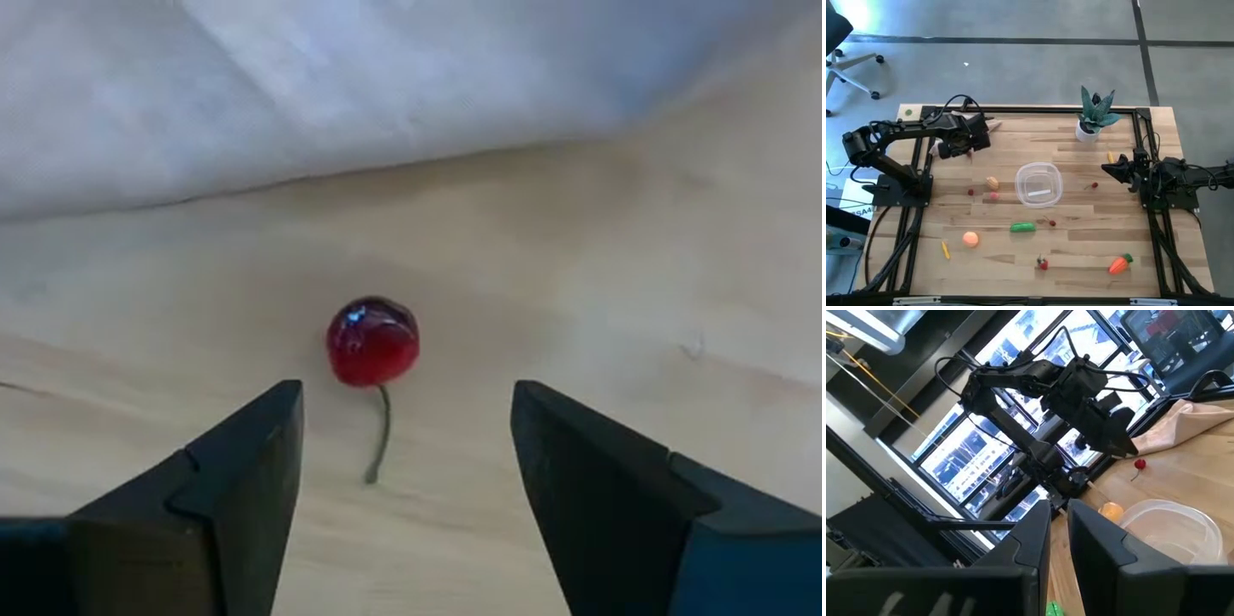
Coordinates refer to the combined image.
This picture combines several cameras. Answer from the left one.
Q: Tell me the sideways distance I'd have to cover to line up with the beige cloth @ (329,86). Use centimetres. Number only. Use signs: + is right.
A: -2
Q: How far left/right must the TCP travel to sit in line with the red cherry @ (372,343)? Use centimetres. Number only. Use signs: + is right.
A: -1
Q: How far does the hand need to go straight ahead to be even with the beige cloth @ (329,86)? Use centimetres. Number only.
A: 4
Q: Using the camera on my hand, how far up or down is the beige cloth @ (329,86) from where I point? Use centimetres. Number only. Count up as positive.
A: 6
Q: Forward distance along the tool axis, fingertips to the red cherry @ (372,343)? Use centimetres. Number only.
A: 3
